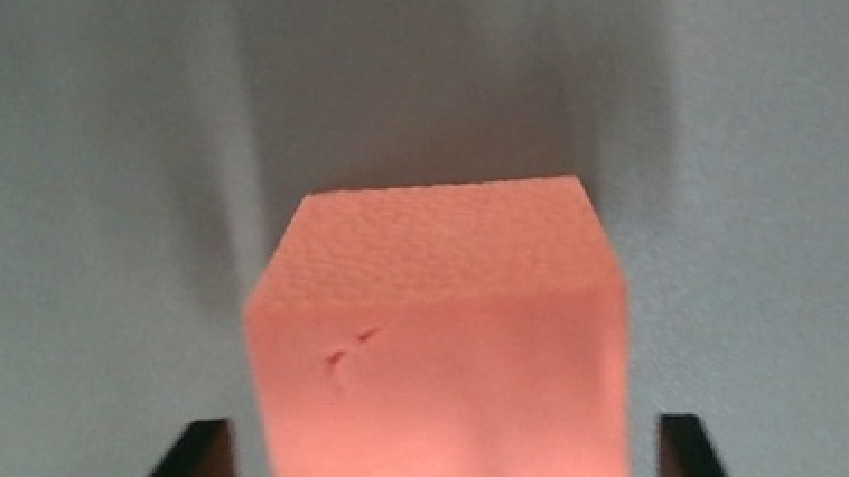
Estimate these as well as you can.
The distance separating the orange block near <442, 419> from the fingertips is 0.032 m.
